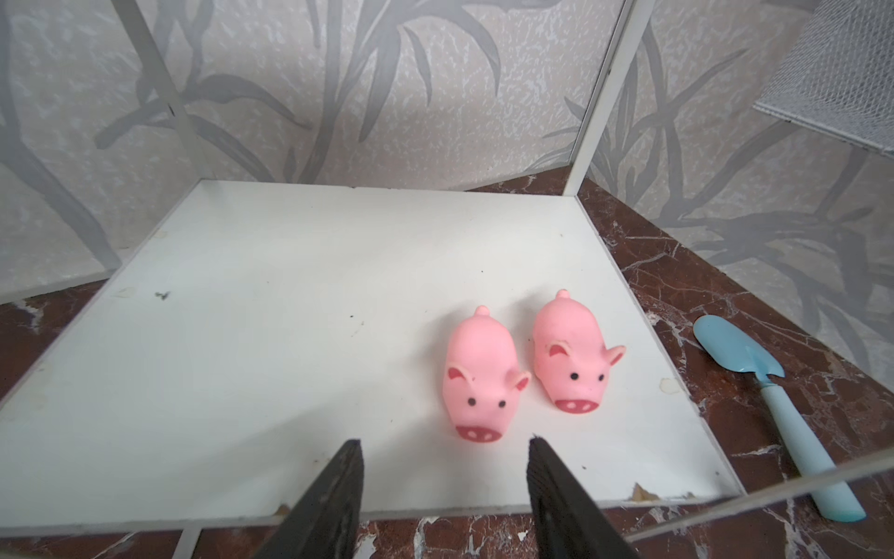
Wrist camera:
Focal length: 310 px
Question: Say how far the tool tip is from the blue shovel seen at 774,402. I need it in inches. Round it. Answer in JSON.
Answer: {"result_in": 16}

